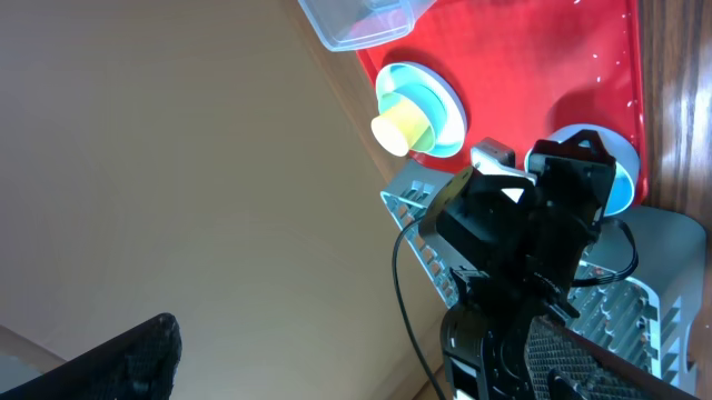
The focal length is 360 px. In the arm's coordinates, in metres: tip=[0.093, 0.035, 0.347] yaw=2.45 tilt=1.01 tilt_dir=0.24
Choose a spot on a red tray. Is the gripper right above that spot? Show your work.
Red tray: pixel (535, 59)
Going straight down, the gripper lands: above the picture
Gap right in the picture: about -0.058 m
Gap up in the picture: about -0.210 m
Picture right, in the arm's axes = (cos(yaw), sin(yaw)) = (cos(2.45), sin(2.45)) = (-0.770, 0.638)
Picture up, in the arm's axes = (-sin(yaw), cos(yaw)) = (-0.638, -0.770)
Move = gap right * picture right + gap up * picture up = -0.058 * (-0.770, 0.638) + (-0.210) * (-0.638, -0.770) = (0.179, 0.125) m
New position = tip + move = (0.093, 0.035) + (0.179, 0.125) = (0.272, 0.160) m
Distance to move = sqrt(0.179^2 + 0.125^2) = 0.218 m
Lined up (within 0.02 m)? 0.218 >= 0.02, so no
